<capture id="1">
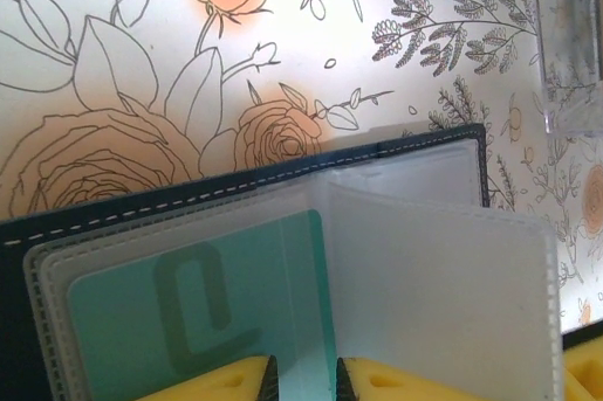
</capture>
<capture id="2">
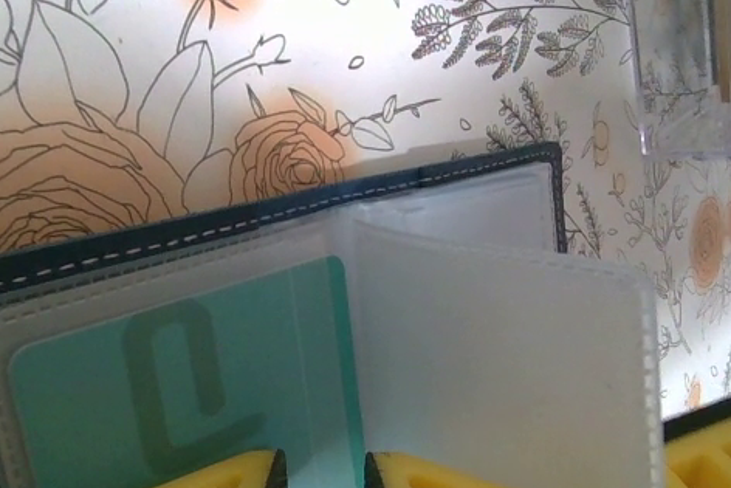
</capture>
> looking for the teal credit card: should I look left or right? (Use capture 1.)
left
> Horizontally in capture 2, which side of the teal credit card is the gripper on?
right
